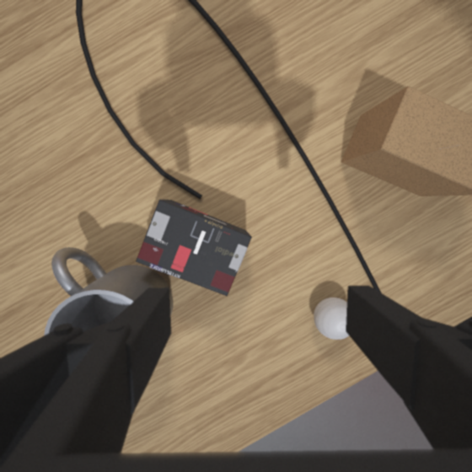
Estimate how much forward motion is left before the fingertips draw level with the box located at column 194, row 246. Give it in cm. Use a full sentence.
The box located at column 194, row 246 lies ahead of the gripper tips, along the gripper axis, by 10.3 cm.
How much more must the gripper move forward for its fingers to be level with the ball located at column 331, row 318 in cm? Use a full sentence.
The fingertips would draw even with the ball located at column 331, row 318 after a forward move of 12.6 cm.
Determine the axial distance between the fingertips and pixel column 183, row 154. Give it in cm. Use a full sentence.
Ignoring sideways offset, pixel column 183, row 154 is ahead of the fingertips along the tool axis by 15.8 cm.
What's the camera's distance to the box located at column 415, row 145 in cm? Use a full sentence.
The z-distance from the camera to the box located at column 415, row 145 is 20.8 cm.
